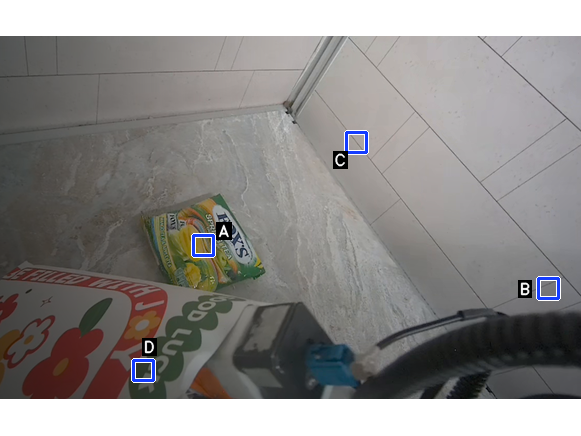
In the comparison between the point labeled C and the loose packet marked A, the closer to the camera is the loose packet marked A.
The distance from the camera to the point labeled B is 63.2 centimetres.
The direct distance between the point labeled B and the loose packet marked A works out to 54.9 centimetres.
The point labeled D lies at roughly 15.1 centimetres from the camera.
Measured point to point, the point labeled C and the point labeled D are 70.1 centimetres apart.
